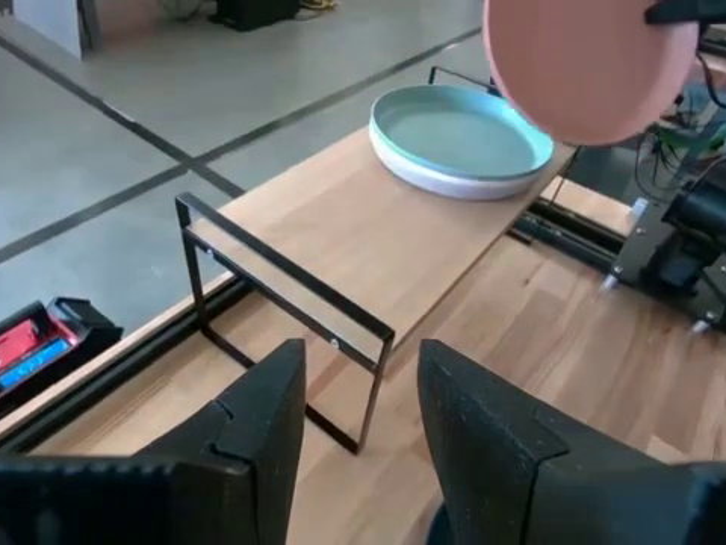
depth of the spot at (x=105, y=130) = 2.34 m
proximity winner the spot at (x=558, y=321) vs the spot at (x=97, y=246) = The spot at (x=558, y=321)
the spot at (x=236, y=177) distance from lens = 2.19 m
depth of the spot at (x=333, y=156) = 0.50 m
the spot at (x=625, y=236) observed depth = 0.69 m
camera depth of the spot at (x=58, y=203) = 1.90 m
